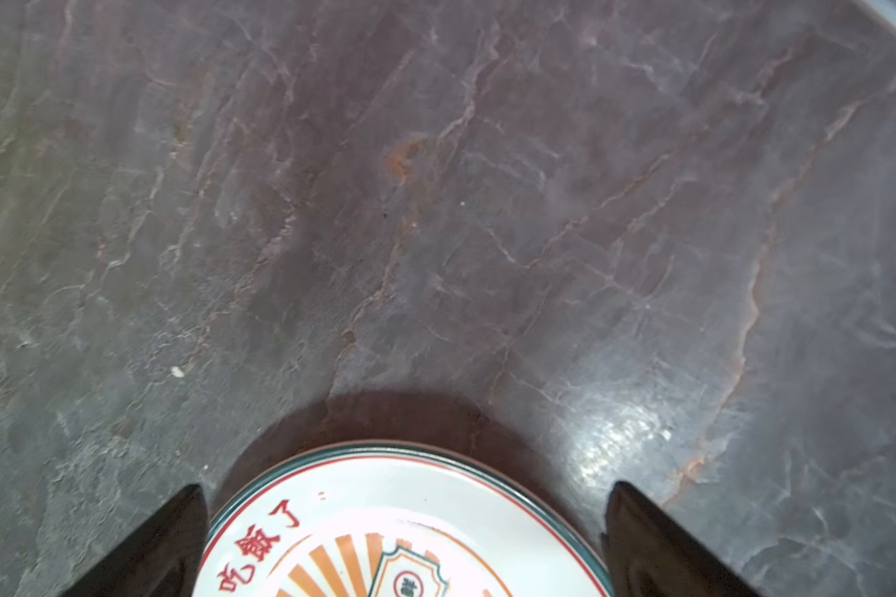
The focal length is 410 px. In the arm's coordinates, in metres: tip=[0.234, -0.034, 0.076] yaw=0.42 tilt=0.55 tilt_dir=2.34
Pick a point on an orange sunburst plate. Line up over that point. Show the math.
Orange sunburst plate: pixel (393, 553)
Where the gripper would land: (432, 441)
Gap right in the image ~ -0.014 m
Gap up in the image ~ -0.042 m
Image right, in the arm's axes = (cos(yaw), sin(yaw)) = (cos(0.42), sin(0.42)) = (0.913, 0.408)
Image up, in the arm's axes = (-sin(yaw), cos(yaw)) = (-0.408, 0.913)
Move = gap right * image right + gap up * image up = -0.014 * (0.913, 0.408) + (-0.042) * (-0.408, 0.913) = (0.004, -0.044) m
New position = tip + move = (0.234, -0.034) + (0.004, -0.044) = (0.238, -0.078) m
Length of the move = sqrt(0.004**2 + (-0.044)**2) = 0.044 m
Lined up to begin with (within 0.02 m)? 0.044 >= 0.02, so no
